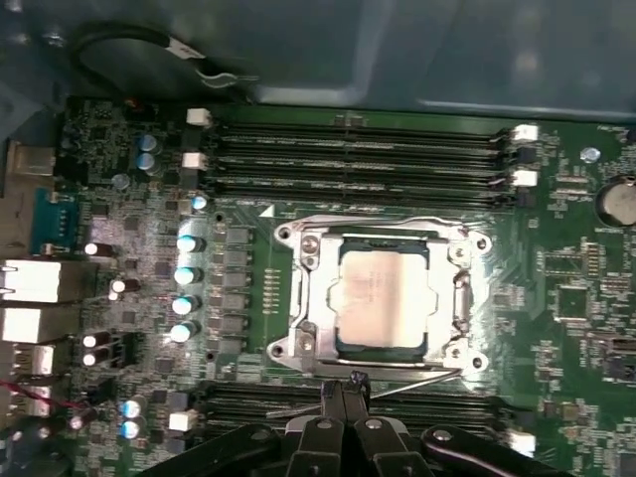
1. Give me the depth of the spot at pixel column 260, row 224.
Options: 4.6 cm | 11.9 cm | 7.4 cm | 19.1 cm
19.1 cm
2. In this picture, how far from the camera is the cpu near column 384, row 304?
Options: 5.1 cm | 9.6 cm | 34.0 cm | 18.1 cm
18.1 cm
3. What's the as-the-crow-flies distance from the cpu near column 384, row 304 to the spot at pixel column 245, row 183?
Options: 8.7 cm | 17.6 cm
8.7 cm
